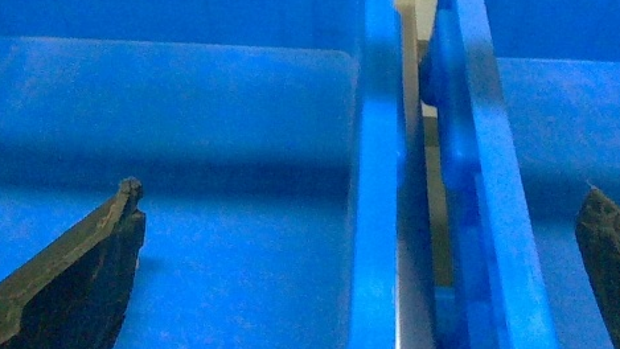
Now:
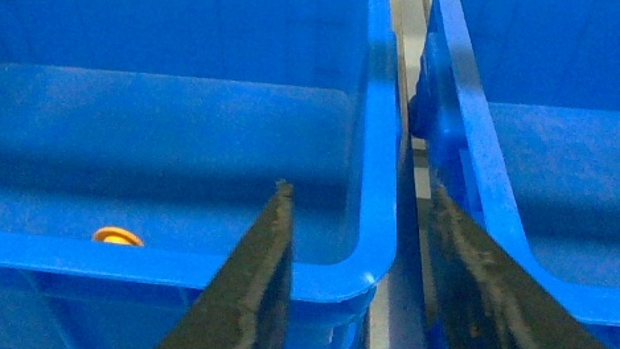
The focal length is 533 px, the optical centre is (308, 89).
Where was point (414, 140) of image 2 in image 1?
[426, 110]
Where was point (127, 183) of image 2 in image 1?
[115, 174]
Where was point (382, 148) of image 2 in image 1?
[380, 199]
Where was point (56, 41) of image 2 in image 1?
[26, 12]
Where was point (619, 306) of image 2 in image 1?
out of view
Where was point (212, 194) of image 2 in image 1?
[206, 184]
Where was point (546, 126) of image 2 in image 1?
[574, 84]
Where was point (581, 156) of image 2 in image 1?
[612, 119]
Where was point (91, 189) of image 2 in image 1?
[78, 183]
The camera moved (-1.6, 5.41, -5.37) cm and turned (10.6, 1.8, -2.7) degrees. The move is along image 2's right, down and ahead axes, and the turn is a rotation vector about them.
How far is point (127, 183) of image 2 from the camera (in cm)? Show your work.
Same point in image 1: (115, 174)
Lens distortion: small
Corrected for the turn = (115, 174) rotated by (-10.6, -1.8, 2.7) degrees = (80, 271)
Disparity in y = 271 - 183 = 88 px
Pixels from centre = 271 - 89 = 182 px
Depth = (focal length × move down - pixels from centre × move ahead) / disparity = (533 × 5.41 - 182 × (-5.37)) / 88 = (2883.53 - (-977.34)) / 88 = 3860.87 / 88 = 43.9 cm
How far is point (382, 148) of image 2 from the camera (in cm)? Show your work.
Same point in image 1: (380, 199)
Lens distortion: small
Corrected for the turn = (380, 199) rotated by (-10.6, -1.8, 2.7) degrees = (359, 310)
Disparity in y = 310 - 148 = 162 px
Pixels from centre = 310 - 89 = 221 px
Depth = (focal length × move down - pixels from centre × move ahead) / disparity = (533 × 5.41 - 221 × (-5.37)) / 162 = (2883.53 - (-1186.77)) / 162 = 4070.3 / 162 = 25.1 cm
